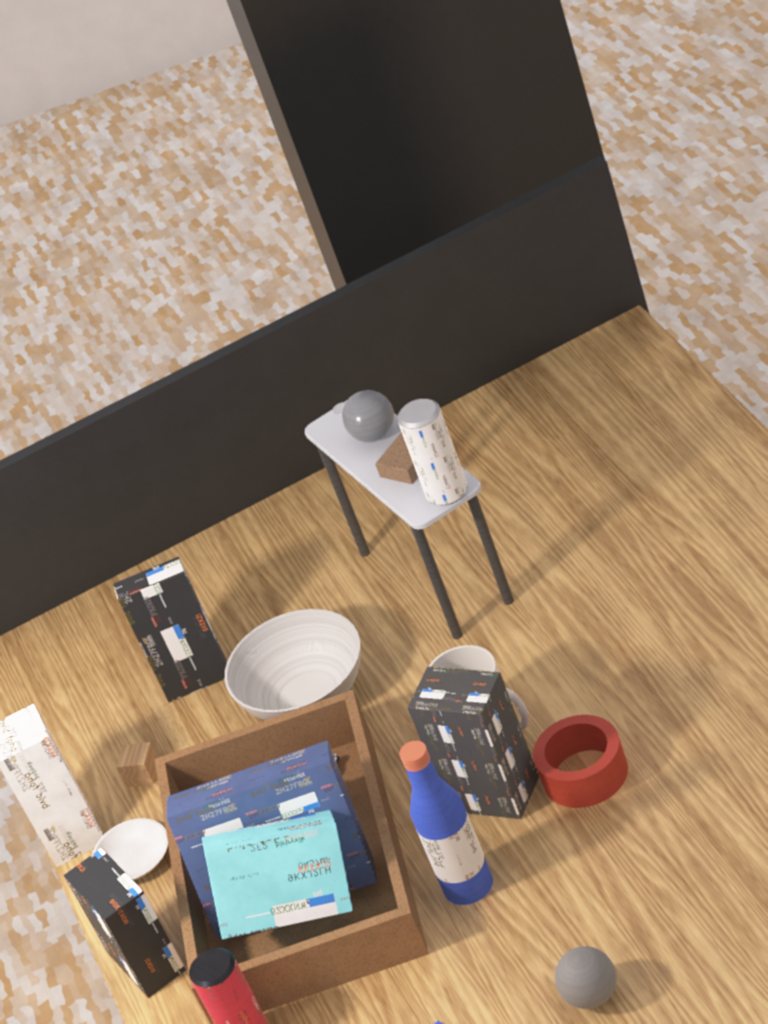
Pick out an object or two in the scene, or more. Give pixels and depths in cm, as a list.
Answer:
- ball (585, 977): 269.4 cm
- box (475, 739): 289.3 cm

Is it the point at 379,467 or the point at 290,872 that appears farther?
the point at 379,467

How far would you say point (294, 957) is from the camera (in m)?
2.82

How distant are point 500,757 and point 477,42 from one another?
1.32 m

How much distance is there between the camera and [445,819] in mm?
2809

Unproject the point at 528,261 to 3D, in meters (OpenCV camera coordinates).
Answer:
(0.202, -0.350, 3.530)

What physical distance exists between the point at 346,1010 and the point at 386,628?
612mm

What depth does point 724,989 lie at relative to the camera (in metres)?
2.70

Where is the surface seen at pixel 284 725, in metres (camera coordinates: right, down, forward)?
(-0.122, 0.263, 3.107)

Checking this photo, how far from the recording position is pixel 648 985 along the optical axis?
8.980 ft

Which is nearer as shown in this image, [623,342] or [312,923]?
[312,923]

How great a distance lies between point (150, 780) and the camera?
3.19 metres

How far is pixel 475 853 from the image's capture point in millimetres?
2862

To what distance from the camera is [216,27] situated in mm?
5924

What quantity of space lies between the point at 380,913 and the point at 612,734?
34.2 cm

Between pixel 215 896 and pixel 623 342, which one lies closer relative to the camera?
pixel 215 896

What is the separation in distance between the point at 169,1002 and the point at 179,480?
837mm

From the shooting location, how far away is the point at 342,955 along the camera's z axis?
2.83 metres
